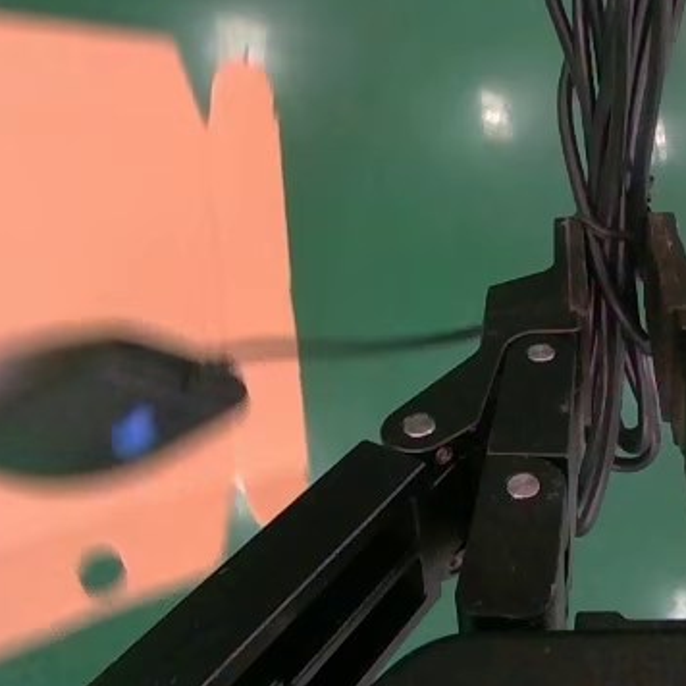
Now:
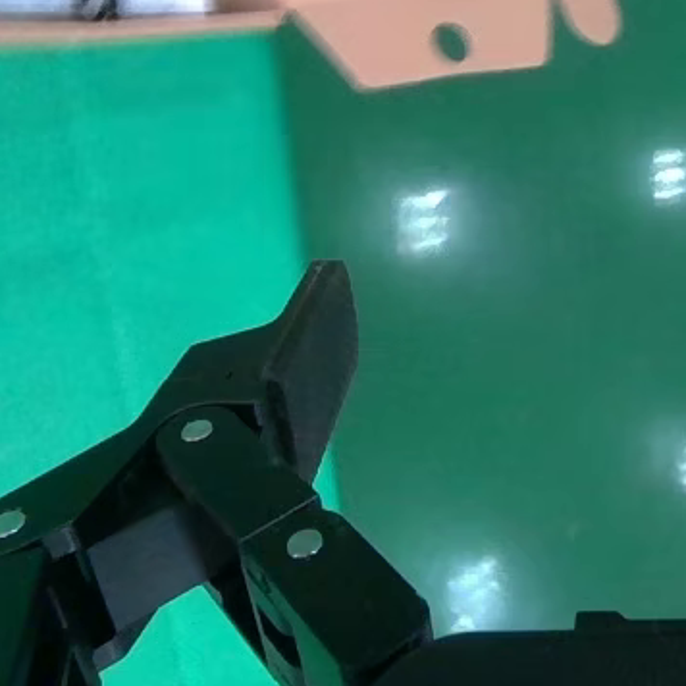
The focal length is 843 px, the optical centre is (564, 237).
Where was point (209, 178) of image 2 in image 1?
out of view
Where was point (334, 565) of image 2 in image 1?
on the gripper
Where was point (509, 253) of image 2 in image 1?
out of view
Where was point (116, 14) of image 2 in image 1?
out of view
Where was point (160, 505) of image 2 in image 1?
on the gripper
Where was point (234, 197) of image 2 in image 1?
out of view
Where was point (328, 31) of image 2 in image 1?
out of view
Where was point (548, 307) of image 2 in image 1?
out of view
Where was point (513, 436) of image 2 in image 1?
out of view
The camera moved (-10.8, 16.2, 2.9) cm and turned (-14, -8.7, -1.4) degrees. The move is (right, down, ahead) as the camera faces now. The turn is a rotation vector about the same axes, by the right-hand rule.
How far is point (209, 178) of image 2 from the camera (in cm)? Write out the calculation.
Same point in image 1: out of view, so can't triangulate
Estimated depth ≈ 43.1 cm
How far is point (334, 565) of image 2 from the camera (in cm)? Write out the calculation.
Same point in image 1: it moves with the camera, so can't triangulate
Estimated depth ≈ 8.0 cm
